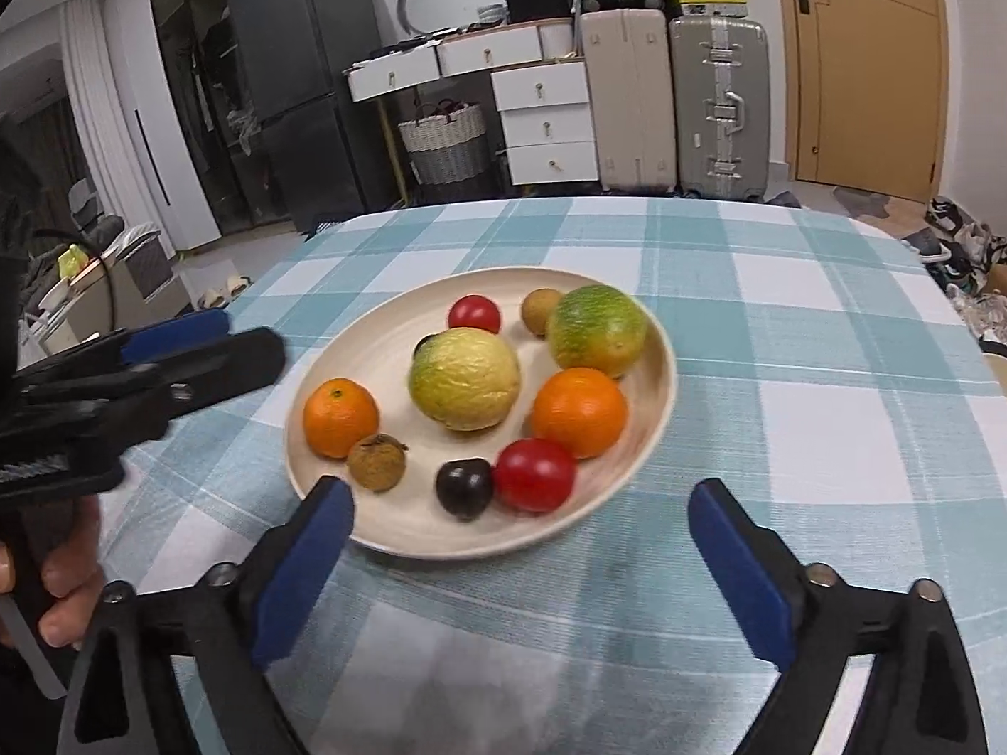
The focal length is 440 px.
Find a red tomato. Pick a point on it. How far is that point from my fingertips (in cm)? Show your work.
Where the fingertips would meet: pixel (524, 486), depth ≈ 12.9 cm
Red tomato: pixel (534, 473), depth ≈ 17.8 cm
Forward = object depth − fingertip depth = 17.8 − 12.9 = 4.9 cm
Right of the fingertips ≈ 0.5 cm
Down from the fingertips ≈ 0.8 cm
Straight-line distance = √(forward² + right² + down²) = √(4.9² + 0.5² + 0.8²) = 5.0 cm
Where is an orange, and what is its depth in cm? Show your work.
Pixel: (581, 406)
Opposite edges: (540, 389), (621, 431)
Apparent size = √((621 − 540)² + (431 − 389)²) = 91 px
Physical size ≈ 4.2 cm
Distance from the camera = focal length × physical size / apparent size = 440 × 4.2 / 91 = 20.3 cm
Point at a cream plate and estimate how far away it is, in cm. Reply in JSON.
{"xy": [404, 521], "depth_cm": 19.7}
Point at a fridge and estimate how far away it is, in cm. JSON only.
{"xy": [332, 152], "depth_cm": 184.1}
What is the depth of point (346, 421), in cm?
21.5
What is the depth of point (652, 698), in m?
0.12
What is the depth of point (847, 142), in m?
1.60
